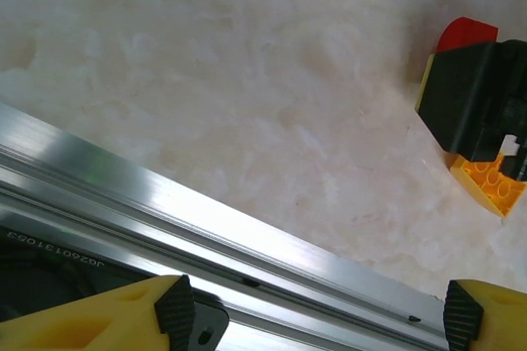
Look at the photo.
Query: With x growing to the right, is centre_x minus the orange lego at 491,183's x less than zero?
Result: Yes
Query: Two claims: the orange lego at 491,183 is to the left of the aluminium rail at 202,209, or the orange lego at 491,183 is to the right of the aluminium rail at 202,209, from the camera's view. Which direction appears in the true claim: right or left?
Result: Right
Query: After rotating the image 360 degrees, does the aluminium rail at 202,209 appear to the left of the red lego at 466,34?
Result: Yes
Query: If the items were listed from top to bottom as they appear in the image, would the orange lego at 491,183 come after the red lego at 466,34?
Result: Yes
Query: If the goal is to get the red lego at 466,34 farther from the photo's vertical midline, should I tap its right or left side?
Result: Left
